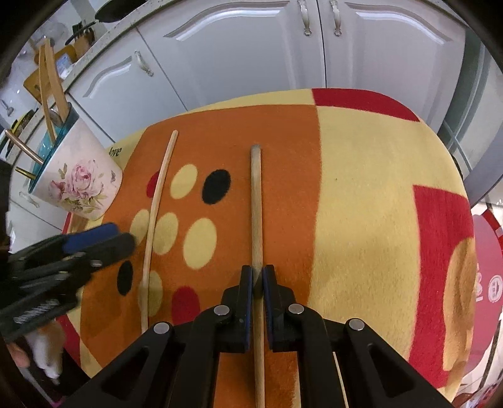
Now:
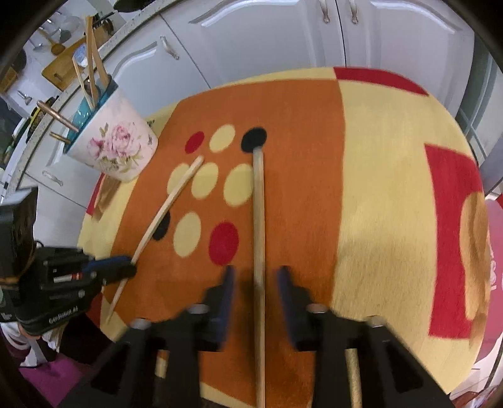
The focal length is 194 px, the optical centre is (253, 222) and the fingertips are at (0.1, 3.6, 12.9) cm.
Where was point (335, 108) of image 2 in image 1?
[311, 140]
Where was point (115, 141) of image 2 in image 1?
[75, 182]
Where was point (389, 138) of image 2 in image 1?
[370, 179]
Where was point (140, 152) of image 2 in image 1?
[102, 191]
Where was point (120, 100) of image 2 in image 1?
[79, 136]
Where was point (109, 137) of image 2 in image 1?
[69, 178]
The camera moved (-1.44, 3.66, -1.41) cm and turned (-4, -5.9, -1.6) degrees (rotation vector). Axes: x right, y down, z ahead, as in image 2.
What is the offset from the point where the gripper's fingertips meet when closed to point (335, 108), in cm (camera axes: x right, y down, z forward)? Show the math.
In image 1: (311, 140)
Lens distortion: too large to triangulate
Depth by eye ≈ 16.3 cm
Right of the camera ≈ 8.5 cm
Down from the camera ≈ -12.0 cm
From the fingertips = (right, down, depth) − fingertips = (8.5, -12.0, 16.3) − (0.1, 3.6, 12.9) = (8.4, -15.6, 3.4) cm
Would the fingertips close on that exact spot? no
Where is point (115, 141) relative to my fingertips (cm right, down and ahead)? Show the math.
In image 1: (75, 182)
Lens distortion: too large to triangulate
Depth by eye ≈ 17.7 cm
Right of the camera ≈ -17.0 cm
Down from the camera ≈ -10.0 cm
From the fingertips = (right, down, depth) − fingertips = (-17.0, -10.0, 17.7) − (0.1, 3.6, 12.9) = (-17.1, -13.6, 4.8) cm
Would the fingertips close on that exact spot? no
